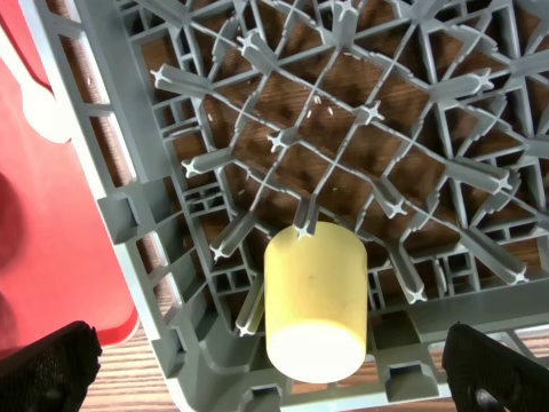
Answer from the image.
Q1. Where in the image do you see a yellow cup, and how far from the camera (in m)?
A1. (315, 299), 0.21 m

